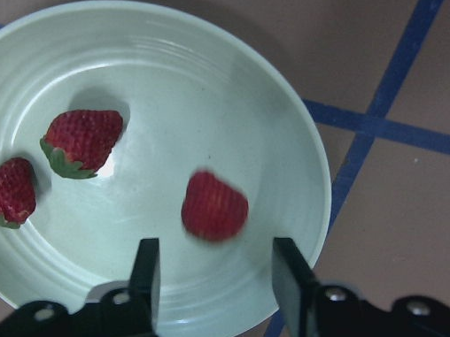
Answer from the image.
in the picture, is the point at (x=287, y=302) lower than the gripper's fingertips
yes
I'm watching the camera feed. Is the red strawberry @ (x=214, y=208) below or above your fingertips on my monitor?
above
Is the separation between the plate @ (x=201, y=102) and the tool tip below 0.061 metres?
no
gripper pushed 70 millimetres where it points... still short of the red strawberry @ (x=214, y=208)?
no
